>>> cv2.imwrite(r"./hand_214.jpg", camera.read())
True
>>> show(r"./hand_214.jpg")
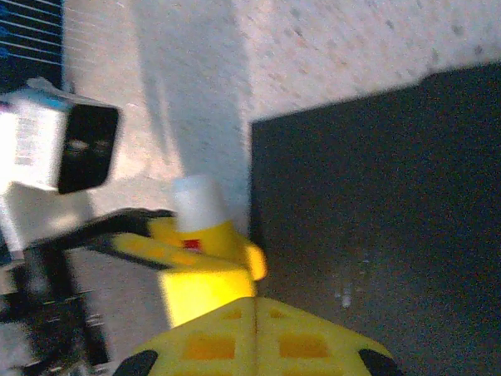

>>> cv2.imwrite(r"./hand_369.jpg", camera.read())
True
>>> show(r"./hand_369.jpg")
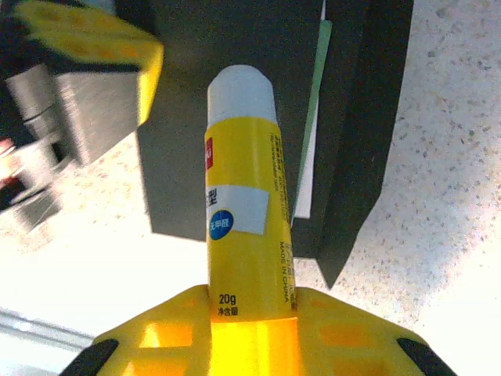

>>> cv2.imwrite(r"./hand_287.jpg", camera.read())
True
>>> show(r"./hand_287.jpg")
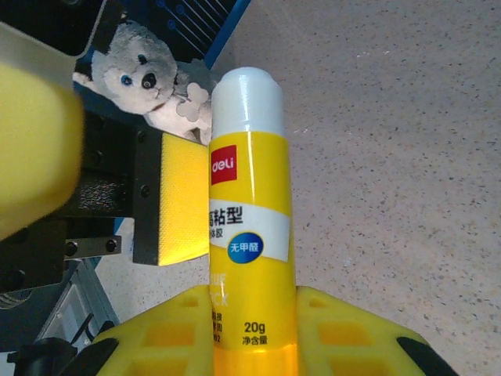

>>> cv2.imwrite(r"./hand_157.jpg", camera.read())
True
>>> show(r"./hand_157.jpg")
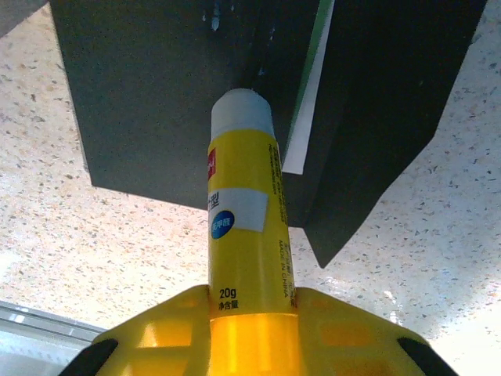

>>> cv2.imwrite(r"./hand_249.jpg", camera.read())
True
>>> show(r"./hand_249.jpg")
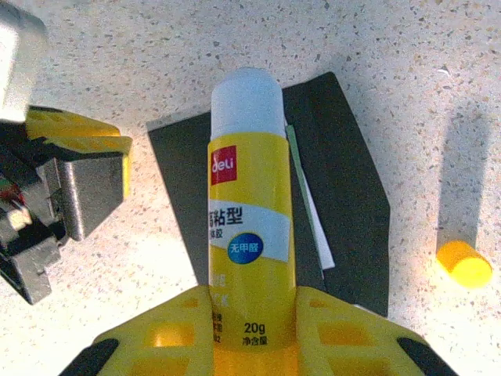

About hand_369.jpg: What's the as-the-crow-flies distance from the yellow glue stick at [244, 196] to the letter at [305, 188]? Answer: 0.119 m
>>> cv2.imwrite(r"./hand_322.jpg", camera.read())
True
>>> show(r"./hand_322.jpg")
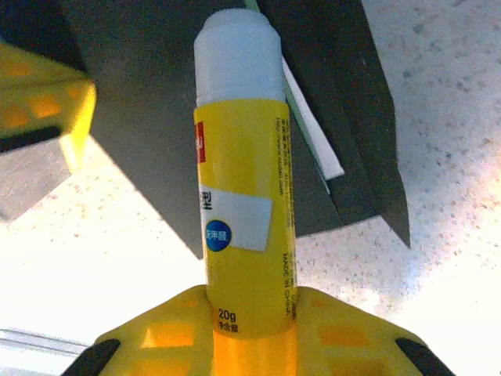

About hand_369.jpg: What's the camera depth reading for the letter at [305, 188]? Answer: 0.198 m
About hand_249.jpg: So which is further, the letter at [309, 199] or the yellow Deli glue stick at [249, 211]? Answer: the letter
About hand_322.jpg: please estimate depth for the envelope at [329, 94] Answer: 0.136 m
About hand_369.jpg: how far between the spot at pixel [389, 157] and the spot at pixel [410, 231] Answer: 0.061 m
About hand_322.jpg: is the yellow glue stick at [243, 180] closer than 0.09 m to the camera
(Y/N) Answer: Y
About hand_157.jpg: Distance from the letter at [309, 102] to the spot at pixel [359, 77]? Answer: 0.022 m
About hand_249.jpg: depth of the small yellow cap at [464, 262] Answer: 0.199 m
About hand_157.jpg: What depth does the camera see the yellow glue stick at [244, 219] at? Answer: 0.086 m
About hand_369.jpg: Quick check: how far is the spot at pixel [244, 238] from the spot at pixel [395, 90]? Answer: 0.124 m
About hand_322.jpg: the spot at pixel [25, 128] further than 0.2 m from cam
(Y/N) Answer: N
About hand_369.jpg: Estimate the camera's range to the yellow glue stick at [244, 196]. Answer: 0.086 m
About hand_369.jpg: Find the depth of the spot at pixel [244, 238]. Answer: 0.082 m
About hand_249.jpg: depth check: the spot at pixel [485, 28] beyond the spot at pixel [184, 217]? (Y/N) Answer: N
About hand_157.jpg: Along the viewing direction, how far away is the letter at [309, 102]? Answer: 0.132 m
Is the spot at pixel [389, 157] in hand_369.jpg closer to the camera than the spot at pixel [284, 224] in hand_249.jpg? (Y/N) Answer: N
